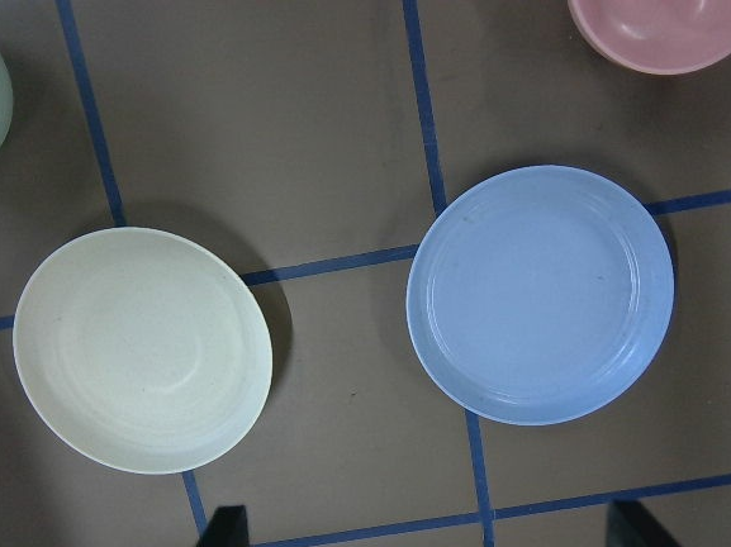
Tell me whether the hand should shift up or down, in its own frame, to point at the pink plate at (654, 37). It's up.
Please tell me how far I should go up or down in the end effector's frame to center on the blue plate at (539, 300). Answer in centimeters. Move 3.2cm up.
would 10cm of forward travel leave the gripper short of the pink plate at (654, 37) yep
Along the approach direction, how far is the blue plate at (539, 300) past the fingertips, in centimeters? About 31.0cm.
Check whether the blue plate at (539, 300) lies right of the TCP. yep
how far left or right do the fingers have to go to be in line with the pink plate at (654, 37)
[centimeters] Probably 18.0cm to the right.
